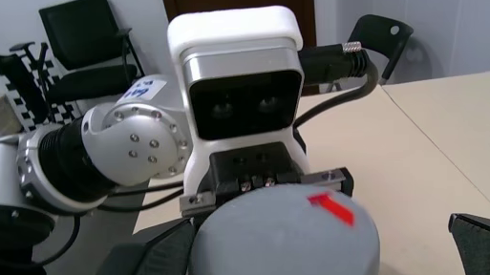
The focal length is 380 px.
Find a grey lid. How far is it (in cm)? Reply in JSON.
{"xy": [279, 264], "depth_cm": 8.7}
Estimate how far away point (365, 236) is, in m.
0.092
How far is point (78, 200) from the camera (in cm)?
25.0
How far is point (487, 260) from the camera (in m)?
0.085
